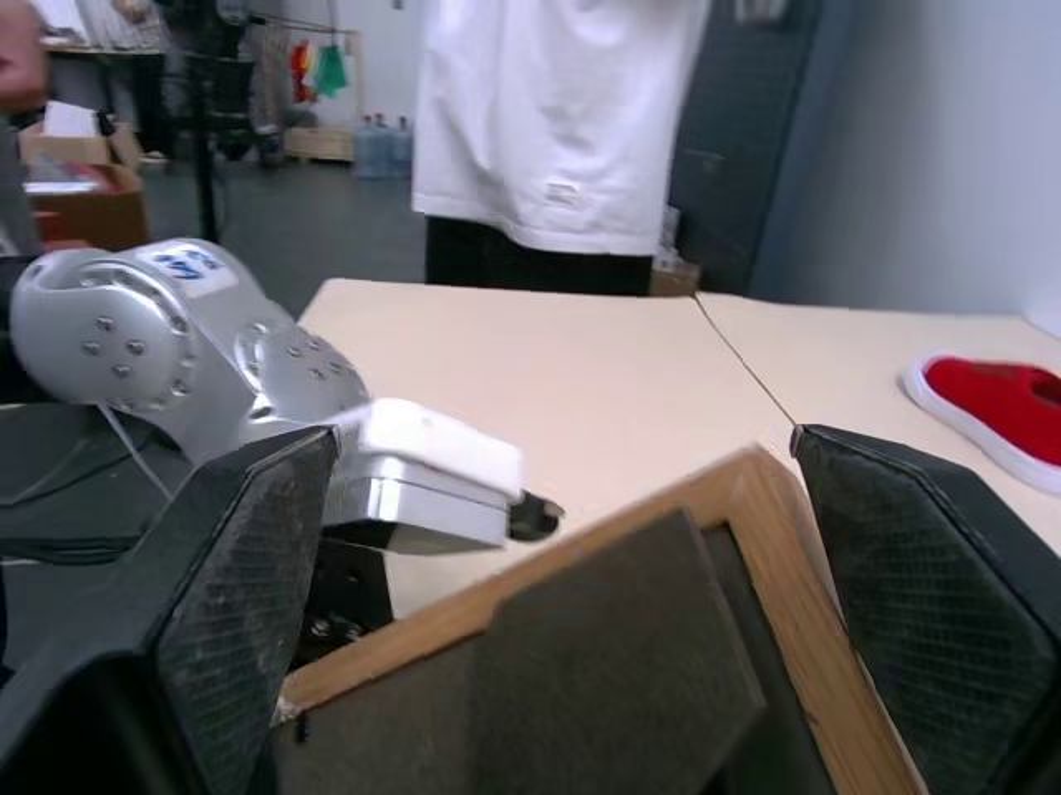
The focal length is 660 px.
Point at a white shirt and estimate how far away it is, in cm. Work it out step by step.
Pixel: (564, 116)
Edge pixels: (417, 108), (675, 129)
Apparent span = sqrt((675 - 417)^2 + (129 - 108)^2) = 259 px
Actual span ≈ 32.8 cm
Distance from the camera = focal length * actual span / apparent span = 660 * 32.8 / 259 = 83.6 cm
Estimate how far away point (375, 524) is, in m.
0.15
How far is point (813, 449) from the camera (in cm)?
10.2
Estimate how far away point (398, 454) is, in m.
0.16
